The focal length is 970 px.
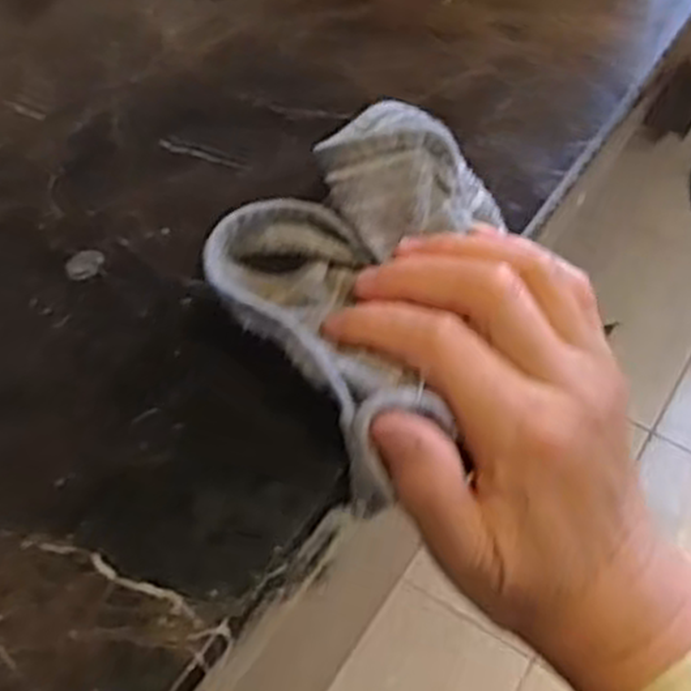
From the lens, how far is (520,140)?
36.4cm

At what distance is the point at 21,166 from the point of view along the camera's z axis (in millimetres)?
355

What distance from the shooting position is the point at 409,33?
41.3 centimetres

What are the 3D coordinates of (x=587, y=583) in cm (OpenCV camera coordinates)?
(7.1, 6.7, 29.6)

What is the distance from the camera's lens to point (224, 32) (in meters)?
0.41

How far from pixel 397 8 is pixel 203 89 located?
103 mm

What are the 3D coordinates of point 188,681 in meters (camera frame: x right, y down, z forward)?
(-0.036, 0.076, 0.243)

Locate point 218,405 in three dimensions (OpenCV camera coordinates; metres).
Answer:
(-0.037, 0.016, 0.289)

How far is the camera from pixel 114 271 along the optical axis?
32.4 centimetres

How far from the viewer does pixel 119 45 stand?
0.41 metres

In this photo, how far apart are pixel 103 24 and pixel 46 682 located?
284 millimetres

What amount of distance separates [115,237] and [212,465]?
0.324 ft

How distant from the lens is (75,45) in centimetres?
40.6

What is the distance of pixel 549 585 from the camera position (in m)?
0.29

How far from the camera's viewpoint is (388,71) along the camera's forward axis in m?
0.40

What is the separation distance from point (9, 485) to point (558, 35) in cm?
28.7
